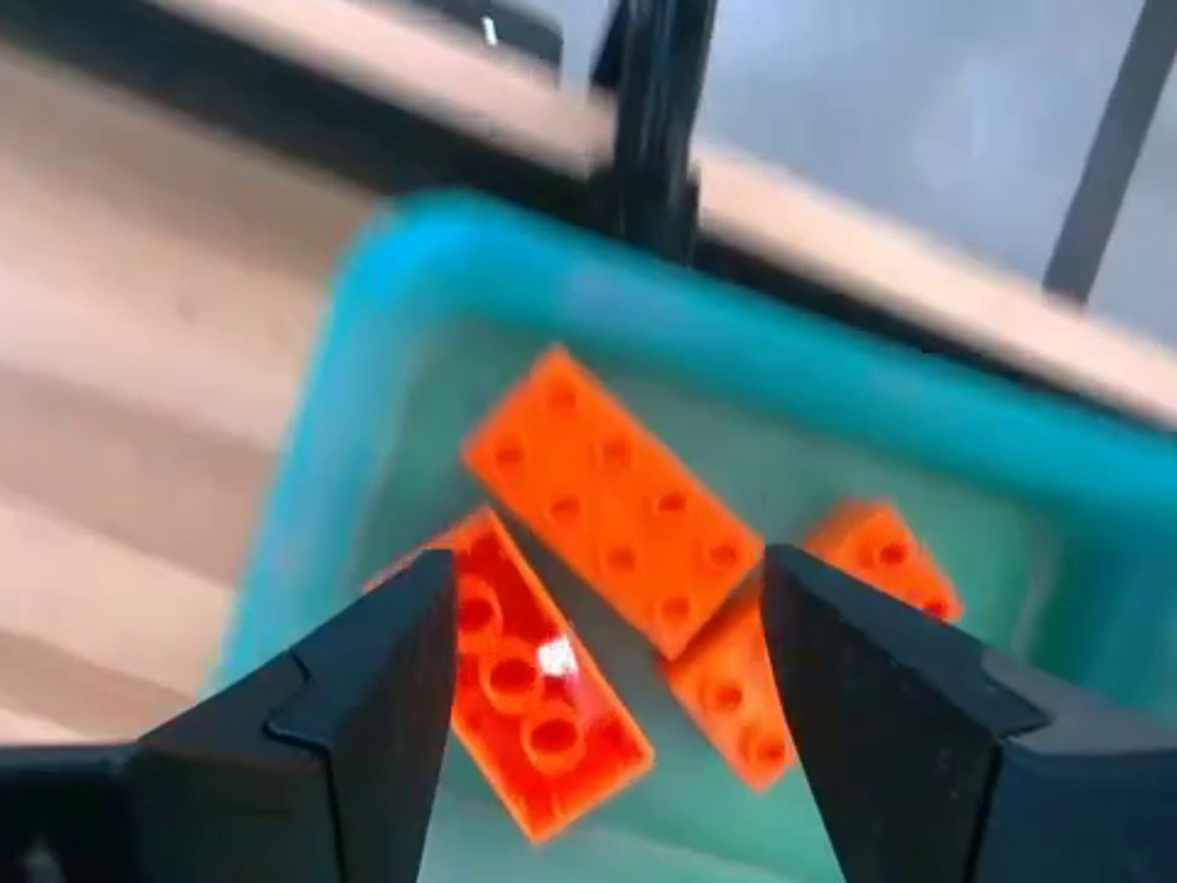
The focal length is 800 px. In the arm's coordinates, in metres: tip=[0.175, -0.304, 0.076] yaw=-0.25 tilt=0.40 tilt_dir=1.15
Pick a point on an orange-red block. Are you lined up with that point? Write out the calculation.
Orange-red block: at (565, 457)
Spot straight below the gripper: (575, 539)
Offset right in the image: about -0.003 m
Offset up in the image: about 0.018 m
Image right, in the arm's axes = (cos(yaw), sin(yaw)) = (cos(-0.25), sin(-0.25)) = (0.969, -0.247)
Image up, in the arm's axes = (-sin(yaw), cos(yaw)) = (0.247, 0.969)
Move = offset right * image right + offset up * image up = -0.003 * (0.969, -0.247) + 0.018 * (0.247, 0.969) = (0.002, 0.018) m
New position = tip + move = (0.175, -0.304) + (0.002, 0.018) = (0.177, -0.286) m
Distance to move = sqrt(0.002^2 + 0.018^2) = 0.018 m
Lined up (within 0.02 m)? 0.018 < 0.02, so yes
